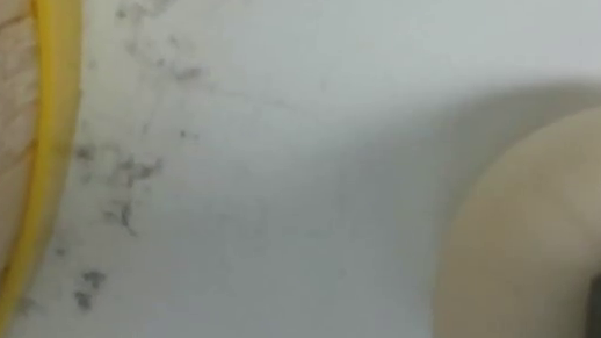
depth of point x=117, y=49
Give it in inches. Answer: 5.6 inches, roughly.
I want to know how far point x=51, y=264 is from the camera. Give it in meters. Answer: 0.156 meters, roughly.
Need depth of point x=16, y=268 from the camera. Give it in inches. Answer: It's 5.6 inches away.
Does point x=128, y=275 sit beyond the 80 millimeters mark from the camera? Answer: yep
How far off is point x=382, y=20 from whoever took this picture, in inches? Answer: Somewhere near 5.4 inches.
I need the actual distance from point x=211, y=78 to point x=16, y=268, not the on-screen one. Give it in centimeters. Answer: ~3.6 centimeters
